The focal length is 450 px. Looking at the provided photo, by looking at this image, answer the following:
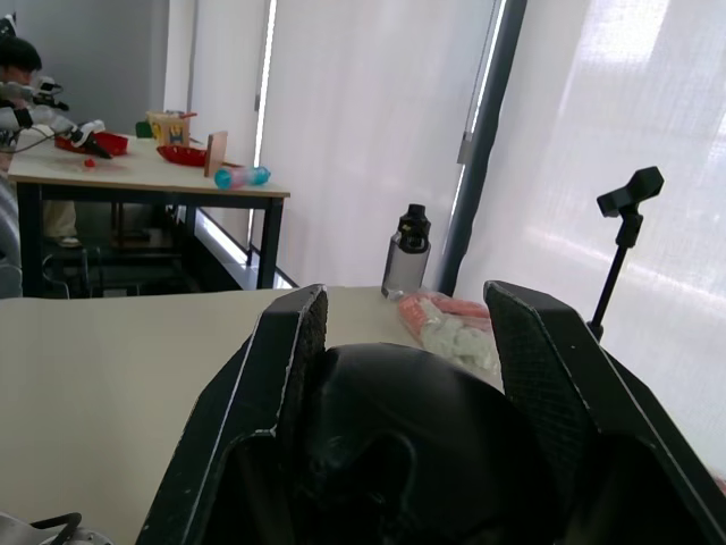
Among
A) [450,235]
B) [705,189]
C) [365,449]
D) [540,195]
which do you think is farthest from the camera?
[450,235]

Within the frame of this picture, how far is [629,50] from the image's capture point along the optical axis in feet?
2.700

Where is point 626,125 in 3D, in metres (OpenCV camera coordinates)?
(0.500, -0.273, 0.827)

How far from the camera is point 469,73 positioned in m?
1.122

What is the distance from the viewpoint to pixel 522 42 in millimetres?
1014

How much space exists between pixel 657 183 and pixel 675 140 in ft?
0.941

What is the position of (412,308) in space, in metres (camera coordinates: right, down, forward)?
(0.091, 0.071, 0.816)

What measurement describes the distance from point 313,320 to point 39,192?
1.523 m

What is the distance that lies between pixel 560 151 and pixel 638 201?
402mm

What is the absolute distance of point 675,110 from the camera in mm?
760

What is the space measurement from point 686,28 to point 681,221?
33.0 cm

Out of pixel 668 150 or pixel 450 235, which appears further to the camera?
pixel 450 235

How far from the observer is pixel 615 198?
59.2 centimetres

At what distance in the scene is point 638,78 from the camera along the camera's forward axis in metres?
0.810

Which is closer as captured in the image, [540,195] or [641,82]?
[641,82]

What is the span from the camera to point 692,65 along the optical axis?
0.739 metres

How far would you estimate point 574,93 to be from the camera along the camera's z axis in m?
0.910

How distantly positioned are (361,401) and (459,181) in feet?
3.729

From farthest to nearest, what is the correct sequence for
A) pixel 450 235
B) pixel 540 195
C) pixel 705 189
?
1. pixel 450 235
2. pixel 540 195
3. pixel 705 189

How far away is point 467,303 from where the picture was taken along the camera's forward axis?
866mm

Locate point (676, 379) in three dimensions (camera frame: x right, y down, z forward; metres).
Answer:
(0.543, 0.190, 0.755)

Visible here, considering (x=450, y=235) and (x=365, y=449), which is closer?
(x=365, y=449)

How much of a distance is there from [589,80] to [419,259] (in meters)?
0.499
